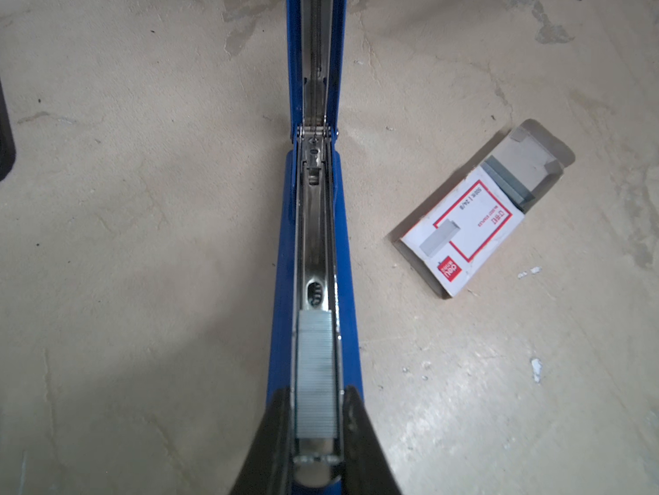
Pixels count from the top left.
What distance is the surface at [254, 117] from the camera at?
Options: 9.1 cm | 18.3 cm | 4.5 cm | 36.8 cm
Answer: 18.3 cm
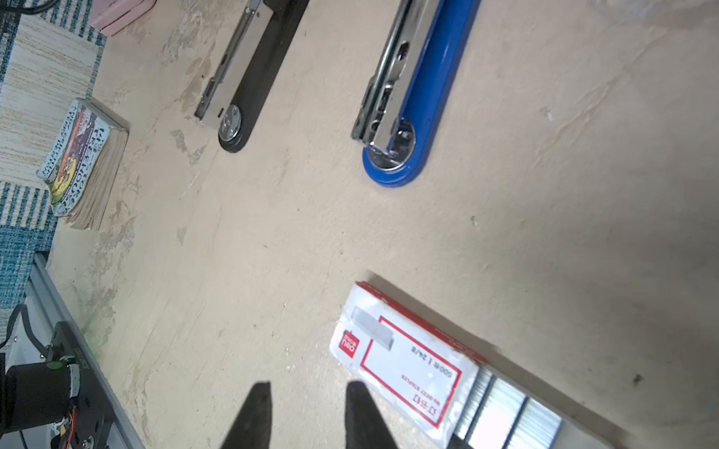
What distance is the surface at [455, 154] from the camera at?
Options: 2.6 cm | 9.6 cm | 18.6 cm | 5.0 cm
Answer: 18.6 cm
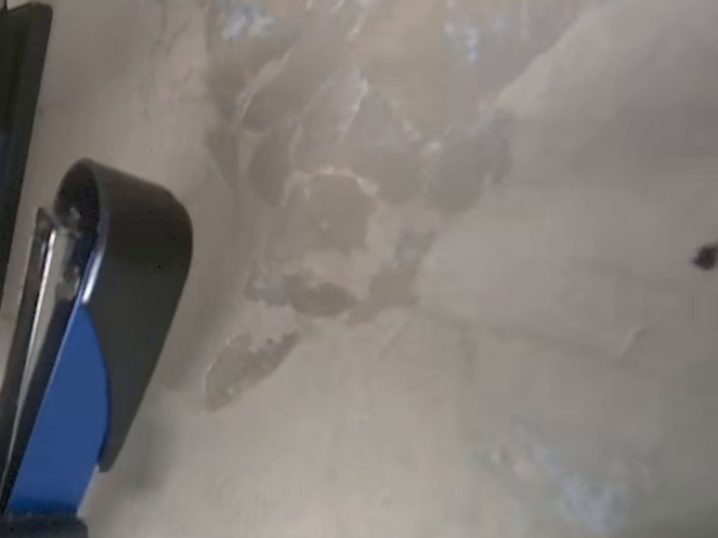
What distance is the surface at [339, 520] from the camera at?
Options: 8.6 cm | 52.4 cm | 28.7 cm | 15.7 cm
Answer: 15.7 cm
